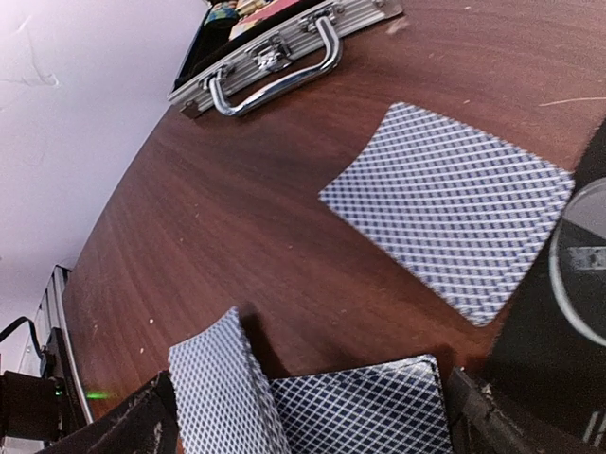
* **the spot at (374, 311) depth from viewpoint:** 12.2 cm
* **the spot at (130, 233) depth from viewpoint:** 25.6 cm
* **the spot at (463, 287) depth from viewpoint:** 9.9 cm
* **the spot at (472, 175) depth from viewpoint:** 11.2 cm
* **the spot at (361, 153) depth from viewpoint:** 14.8 cm
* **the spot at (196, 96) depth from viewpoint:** 24.4 cm
